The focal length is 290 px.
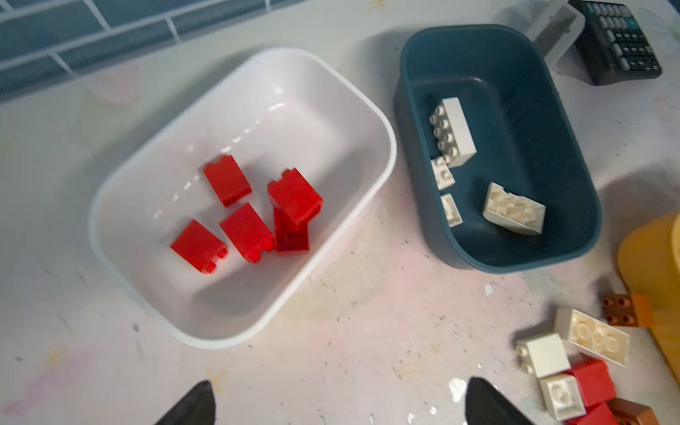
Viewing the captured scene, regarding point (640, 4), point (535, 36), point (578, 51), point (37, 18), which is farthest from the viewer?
point (640, 4)

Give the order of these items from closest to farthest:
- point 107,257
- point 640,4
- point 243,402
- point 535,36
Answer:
point 107,257 → point 243,402 → point 535,36 → point 640,4

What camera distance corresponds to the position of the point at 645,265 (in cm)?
30.4

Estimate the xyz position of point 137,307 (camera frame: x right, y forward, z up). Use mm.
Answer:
(-187, 264, -82)

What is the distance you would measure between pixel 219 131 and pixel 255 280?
14.3 centimetres

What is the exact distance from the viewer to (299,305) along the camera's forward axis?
0.28 m

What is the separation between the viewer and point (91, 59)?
342 millimetres

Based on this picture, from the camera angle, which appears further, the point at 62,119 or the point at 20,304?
the point at 62,119

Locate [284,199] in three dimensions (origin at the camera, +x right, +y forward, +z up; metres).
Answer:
(-0.049, 0.251, 0.010)

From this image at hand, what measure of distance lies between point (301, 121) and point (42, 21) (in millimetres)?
264

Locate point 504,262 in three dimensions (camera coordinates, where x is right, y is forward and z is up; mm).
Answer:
(178, 311, -52)

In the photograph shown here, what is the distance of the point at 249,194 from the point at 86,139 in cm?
17.6

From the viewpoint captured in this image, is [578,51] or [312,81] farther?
[578,51]

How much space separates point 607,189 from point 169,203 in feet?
1.70

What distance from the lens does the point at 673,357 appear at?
30.5 cm

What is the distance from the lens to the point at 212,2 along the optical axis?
363 millimetres

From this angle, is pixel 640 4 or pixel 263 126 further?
pixel 640 4

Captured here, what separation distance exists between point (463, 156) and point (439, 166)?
0.03m

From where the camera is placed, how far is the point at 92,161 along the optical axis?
0.971ft

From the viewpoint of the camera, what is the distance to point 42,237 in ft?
0.89

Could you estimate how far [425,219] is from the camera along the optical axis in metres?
0.30

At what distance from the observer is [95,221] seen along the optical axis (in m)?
0.22

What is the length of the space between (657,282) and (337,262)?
0.33 meters
